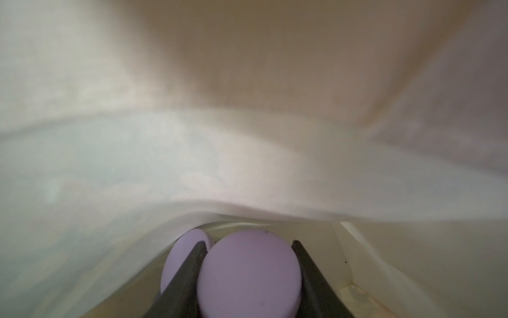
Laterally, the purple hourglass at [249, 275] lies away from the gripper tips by 0.001 m to the left.
